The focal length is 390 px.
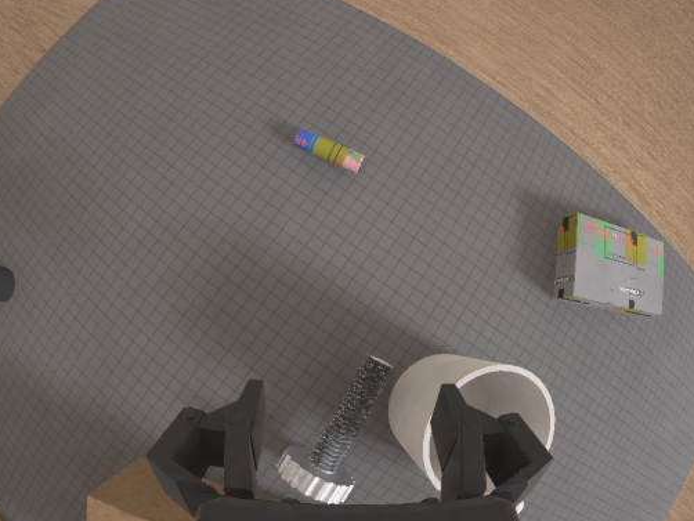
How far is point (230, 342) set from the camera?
0.246m

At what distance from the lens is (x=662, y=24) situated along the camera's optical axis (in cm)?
156.1

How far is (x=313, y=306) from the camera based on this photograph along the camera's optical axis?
0.837 feet

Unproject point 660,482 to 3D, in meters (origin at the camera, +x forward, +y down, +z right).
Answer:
(0.256, 0.231, 0.320)

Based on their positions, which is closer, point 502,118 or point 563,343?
point 563,343

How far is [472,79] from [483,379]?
24.4cm

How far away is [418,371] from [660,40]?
2.638 metres

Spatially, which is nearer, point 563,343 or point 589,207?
point 563,343

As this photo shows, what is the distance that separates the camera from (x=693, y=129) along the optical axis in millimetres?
1414

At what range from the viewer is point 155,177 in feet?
0.846

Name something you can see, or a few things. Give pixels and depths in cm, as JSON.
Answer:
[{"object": "mug", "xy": [479, 393], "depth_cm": 25.2}, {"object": "battery", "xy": [329, 151], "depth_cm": 25.9}, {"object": "box", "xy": [608, 267], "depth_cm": 25.4}, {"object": "bolt", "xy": [335, 441], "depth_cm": 21.3}]

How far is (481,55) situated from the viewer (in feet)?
4.270

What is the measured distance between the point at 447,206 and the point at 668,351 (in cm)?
27.3

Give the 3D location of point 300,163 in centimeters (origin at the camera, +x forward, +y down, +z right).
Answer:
(27.0, -7.0, -3.3)

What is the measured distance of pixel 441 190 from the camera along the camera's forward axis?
0.277 meters

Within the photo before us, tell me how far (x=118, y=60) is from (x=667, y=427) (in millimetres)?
629

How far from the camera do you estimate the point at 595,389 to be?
26.5cm
